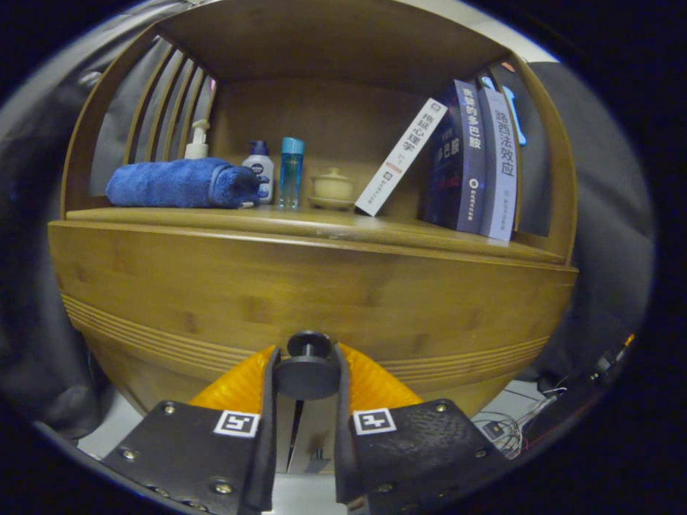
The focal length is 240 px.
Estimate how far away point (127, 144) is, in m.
0.22
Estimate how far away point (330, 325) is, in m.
0.15
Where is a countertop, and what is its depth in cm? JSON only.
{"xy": [317, 222], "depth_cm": 14.9}
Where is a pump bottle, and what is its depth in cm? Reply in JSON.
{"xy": [197, 140], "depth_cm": 36.0}
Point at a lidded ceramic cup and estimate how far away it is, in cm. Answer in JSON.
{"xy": [332, 187], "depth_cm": 36.2}
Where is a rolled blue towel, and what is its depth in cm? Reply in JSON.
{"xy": [183, 183], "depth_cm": 19.8}
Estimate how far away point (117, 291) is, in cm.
16.0
